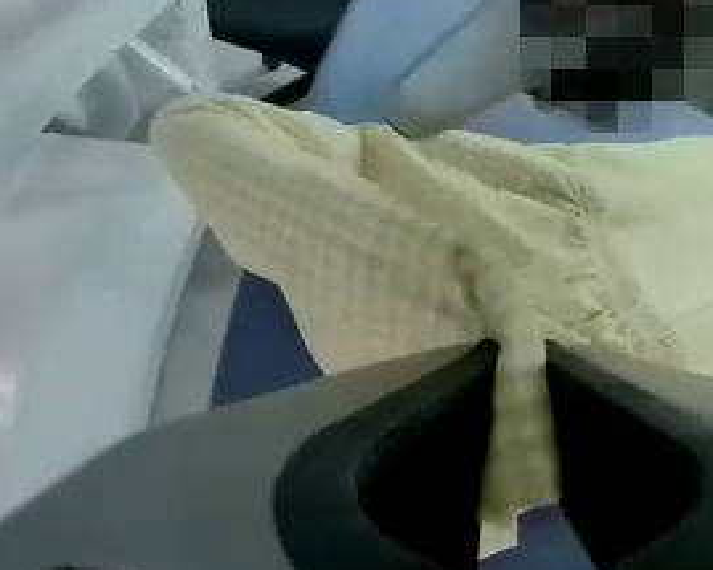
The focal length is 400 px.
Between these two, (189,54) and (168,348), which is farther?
(168,348)

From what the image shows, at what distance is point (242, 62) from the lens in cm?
135.6

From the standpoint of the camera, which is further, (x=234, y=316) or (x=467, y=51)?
(x=234, y=316)

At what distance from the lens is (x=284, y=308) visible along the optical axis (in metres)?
0.231

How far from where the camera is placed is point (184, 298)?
969 mm

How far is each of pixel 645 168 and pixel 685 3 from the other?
8.61 inches

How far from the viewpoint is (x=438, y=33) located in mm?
352

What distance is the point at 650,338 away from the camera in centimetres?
18.6

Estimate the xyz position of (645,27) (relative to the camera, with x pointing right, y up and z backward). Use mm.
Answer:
(81, 72, -78)

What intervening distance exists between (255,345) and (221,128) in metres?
0.109

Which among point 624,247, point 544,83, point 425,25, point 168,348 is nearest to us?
point 544,83

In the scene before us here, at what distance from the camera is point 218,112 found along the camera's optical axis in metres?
0.168

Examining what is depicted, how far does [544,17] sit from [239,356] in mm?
206

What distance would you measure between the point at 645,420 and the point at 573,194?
178 mm

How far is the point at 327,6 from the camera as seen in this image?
0.776 meters

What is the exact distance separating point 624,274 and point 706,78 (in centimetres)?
14.0

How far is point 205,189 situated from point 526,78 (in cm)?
13.3

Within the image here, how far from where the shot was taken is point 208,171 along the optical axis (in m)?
0.168

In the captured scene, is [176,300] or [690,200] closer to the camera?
[690,200]

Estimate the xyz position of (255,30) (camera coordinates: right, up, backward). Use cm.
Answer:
(-24.4, 49.8, -75.5)

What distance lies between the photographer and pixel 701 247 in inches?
8.32

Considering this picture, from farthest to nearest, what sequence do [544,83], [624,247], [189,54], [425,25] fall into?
1. [189,54]
2. [425,25]
3. [624,247]
4. [544,83]

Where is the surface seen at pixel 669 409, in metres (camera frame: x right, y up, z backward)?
(0.056, -0.029, -0.064)
